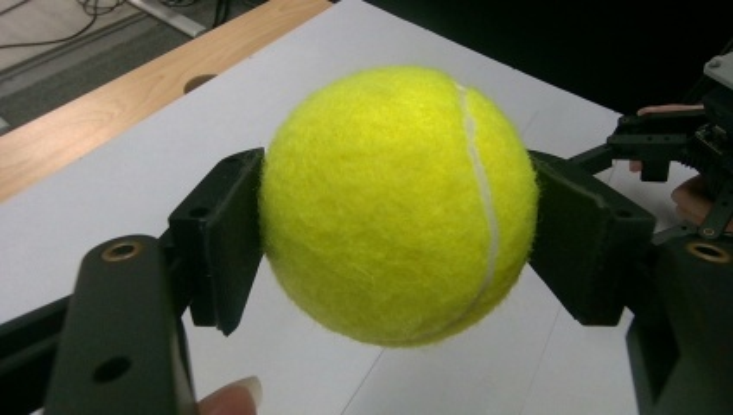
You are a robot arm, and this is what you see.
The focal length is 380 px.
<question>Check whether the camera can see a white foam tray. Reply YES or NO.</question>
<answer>NO</answer>
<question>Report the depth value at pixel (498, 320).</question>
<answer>approx. 0.271 meters</answer>
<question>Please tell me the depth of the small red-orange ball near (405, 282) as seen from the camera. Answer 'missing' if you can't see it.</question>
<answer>missing</answer>
